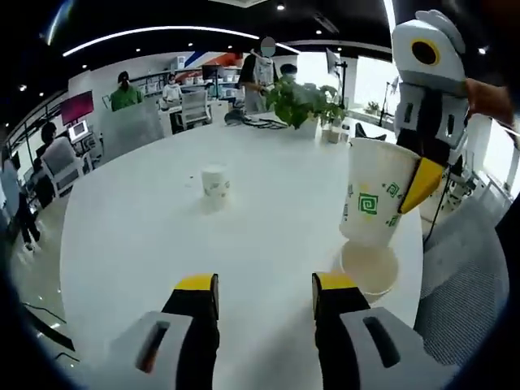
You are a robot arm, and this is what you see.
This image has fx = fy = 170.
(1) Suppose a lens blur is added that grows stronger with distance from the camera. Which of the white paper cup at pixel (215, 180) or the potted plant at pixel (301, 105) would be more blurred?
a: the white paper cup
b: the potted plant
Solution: b: the potted plant
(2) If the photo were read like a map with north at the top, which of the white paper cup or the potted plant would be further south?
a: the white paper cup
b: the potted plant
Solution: a: the white paper cup
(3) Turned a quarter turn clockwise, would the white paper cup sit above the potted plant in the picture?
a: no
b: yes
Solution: b: yes
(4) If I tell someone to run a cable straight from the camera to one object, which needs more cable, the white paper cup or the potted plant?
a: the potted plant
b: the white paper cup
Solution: a: the potted plant
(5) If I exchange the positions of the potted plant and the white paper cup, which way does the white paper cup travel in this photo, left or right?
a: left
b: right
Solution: b: right
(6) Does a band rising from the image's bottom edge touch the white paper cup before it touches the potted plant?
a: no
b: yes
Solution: b: yes
